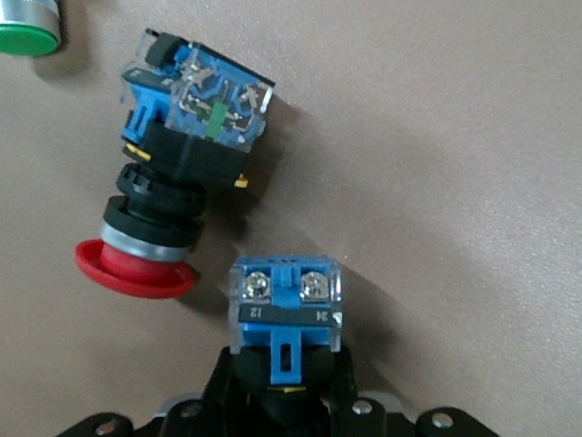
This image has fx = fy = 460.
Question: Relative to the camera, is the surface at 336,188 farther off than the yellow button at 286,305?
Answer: Yes

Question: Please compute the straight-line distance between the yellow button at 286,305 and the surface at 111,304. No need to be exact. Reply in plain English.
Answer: ~9cm

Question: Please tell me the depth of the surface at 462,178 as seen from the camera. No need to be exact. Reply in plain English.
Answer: Approximately 15cm.

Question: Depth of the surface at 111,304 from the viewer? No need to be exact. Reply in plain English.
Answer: The surface at 111,304 sits about 18cm away.

